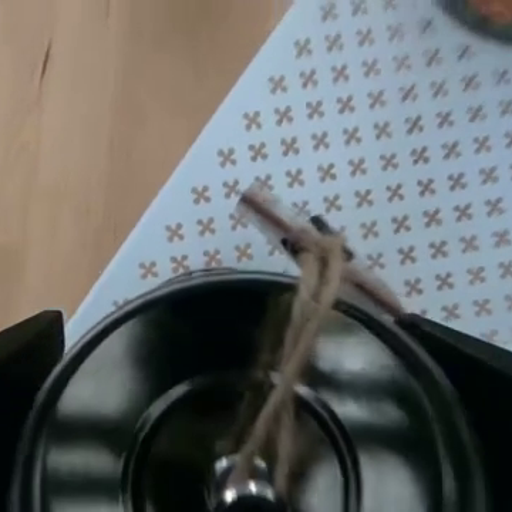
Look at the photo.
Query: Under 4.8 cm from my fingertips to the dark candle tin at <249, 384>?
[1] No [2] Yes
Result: [2] Yes
